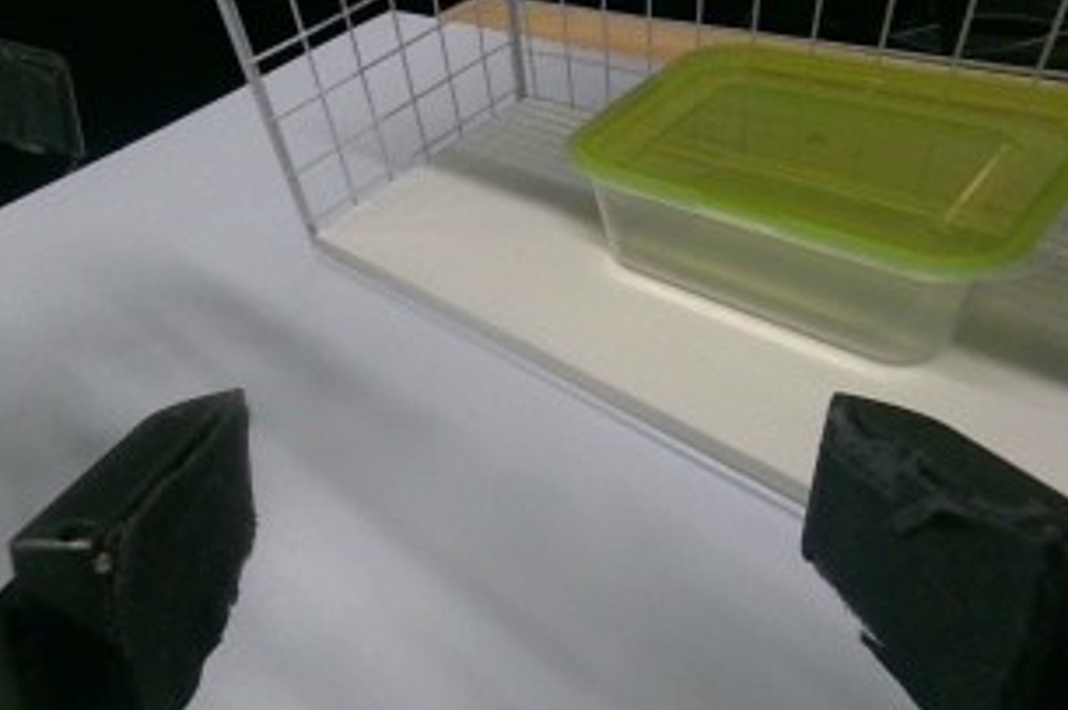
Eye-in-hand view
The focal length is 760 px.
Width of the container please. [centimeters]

About 13.9 cm

